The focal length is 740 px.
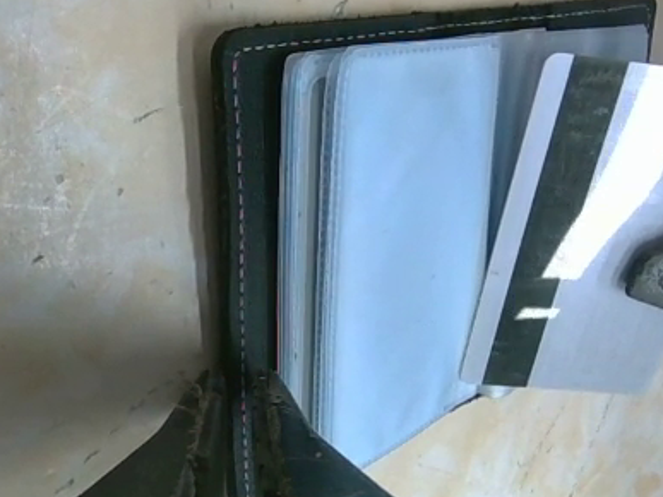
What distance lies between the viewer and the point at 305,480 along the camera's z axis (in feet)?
0.298

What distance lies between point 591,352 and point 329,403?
0.081 meters

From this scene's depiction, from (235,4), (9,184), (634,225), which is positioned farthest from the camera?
(634,225)

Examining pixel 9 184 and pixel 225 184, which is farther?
pixel 225 184

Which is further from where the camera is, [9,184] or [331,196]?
[331,196]

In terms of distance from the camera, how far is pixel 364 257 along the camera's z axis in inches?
6.21

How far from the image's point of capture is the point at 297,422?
11.6 cm

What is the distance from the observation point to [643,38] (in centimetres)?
22.3

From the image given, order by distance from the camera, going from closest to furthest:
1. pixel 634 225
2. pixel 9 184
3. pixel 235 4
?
pixel 9 184 → pixel 235 4 → pixel 634 225

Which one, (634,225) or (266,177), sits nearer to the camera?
(266,177)

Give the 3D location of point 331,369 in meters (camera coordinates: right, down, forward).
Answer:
(0.000, 0.026, 0.160)

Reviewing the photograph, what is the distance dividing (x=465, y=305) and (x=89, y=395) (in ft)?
0.324

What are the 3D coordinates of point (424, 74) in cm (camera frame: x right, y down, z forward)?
(1.8, -3.6, 15.8)

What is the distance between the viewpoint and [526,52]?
18.7cm

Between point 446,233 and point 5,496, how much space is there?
11.0 centimetres

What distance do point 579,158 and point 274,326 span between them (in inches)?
3.34

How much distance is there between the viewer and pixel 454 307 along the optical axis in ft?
0.614

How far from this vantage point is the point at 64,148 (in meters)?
0.116

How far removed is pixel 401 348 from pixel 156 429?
0.271ft

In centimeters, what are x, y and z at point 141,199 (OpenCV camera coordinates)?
(-3.4, -0.9, 12.8)

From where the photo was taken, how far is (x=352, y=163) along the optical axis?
149 mm

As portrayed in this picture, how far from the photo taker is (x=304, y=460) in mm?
97

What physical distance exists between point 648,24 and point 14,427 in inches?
8.02
